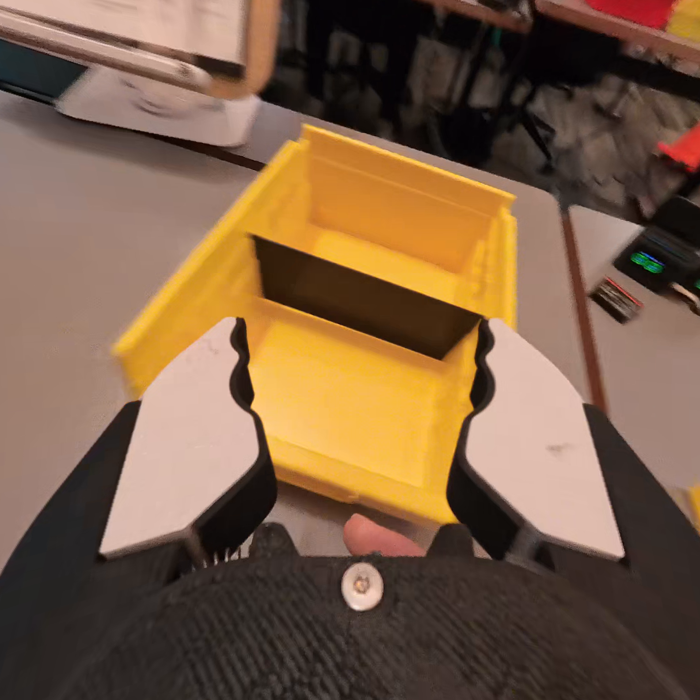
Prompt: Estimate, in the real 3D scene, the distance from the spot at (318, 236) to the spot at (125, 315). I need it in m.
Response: They're about 0.210m apart.

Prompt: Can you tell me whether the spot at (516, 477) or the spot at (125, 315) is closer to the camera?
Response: The spot at (516, 477), I think.

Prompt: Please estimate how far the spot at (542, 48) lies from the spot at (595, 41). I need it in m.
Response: I'd say 0.168m.

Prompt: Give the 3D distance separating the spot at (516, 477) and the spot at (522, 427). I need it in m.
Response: Best guess: 0.014m.

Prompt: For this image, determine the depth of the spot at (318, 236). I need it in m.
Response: Estimated at 0.408m.

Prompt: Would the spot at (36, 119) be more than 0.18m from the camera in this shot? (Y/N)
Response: Y.

